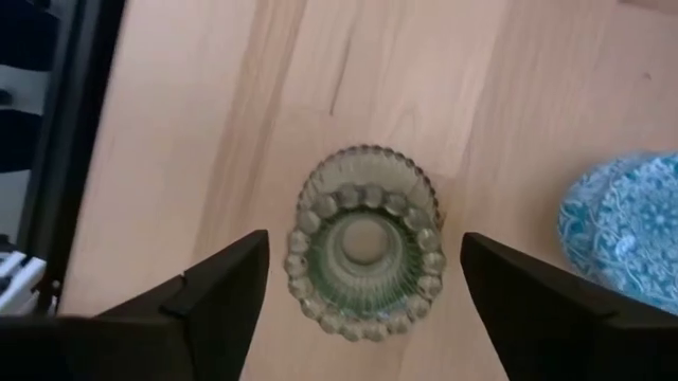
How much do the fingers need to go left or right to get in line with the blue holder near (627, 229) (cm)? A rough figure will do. 9 cm to the right
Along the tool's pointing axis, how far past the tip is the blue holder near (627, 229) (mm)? 15 mm
